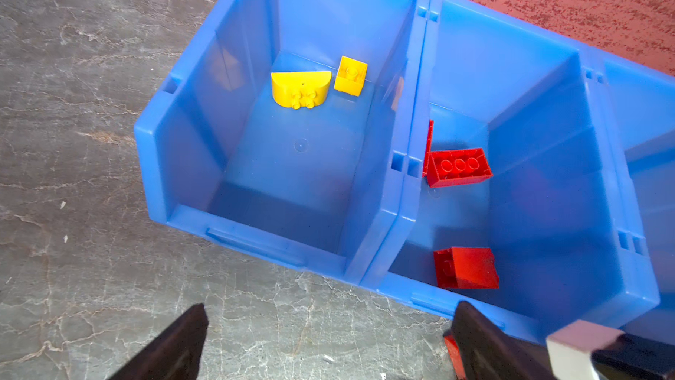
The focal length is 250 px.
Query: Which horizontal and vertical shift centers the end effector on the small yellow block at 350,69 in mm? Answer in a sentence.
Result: The planar move that aligns the end effector with the small yellow block at 350,69 is 28mm to the right and 59mm up.
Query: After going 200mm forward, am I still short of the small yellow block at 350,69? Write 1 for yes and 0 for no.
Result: 1
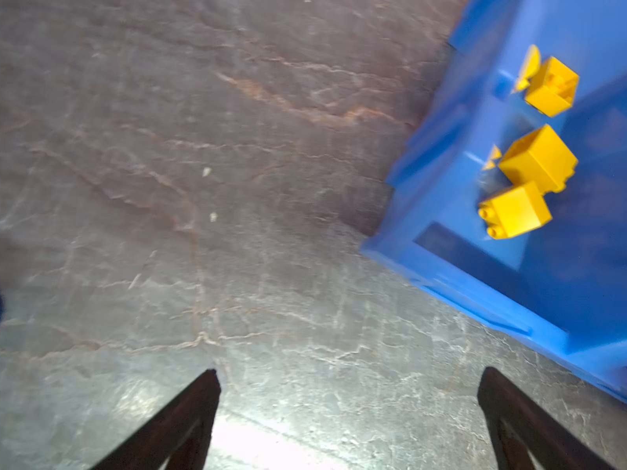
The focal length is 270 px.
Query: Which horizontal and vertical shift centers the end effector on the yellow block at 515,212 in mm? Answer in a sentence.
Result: The planar move that aligns the end effector with the yellow block at 515,212 is 130mm to the right and 9mm up.
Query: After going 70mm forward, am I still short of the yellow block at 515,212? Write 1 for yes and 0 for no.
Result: 1
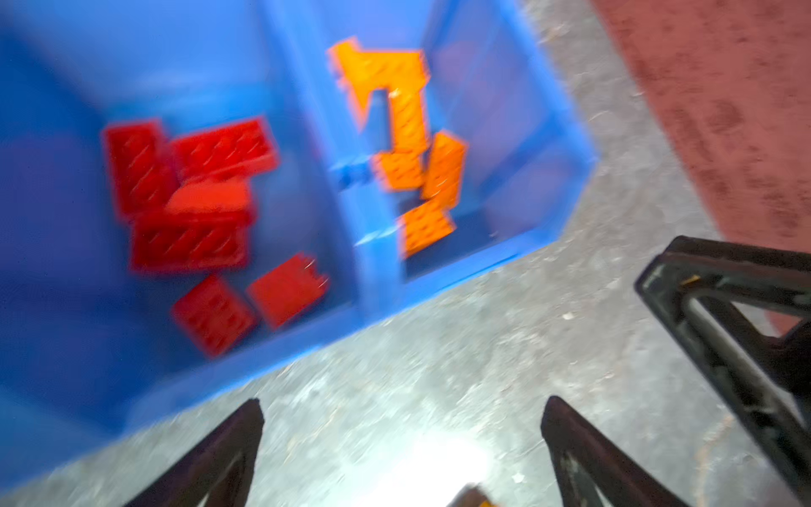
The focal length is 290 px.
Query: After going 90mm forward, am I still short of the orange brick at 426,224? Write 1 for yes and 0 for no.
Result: 1
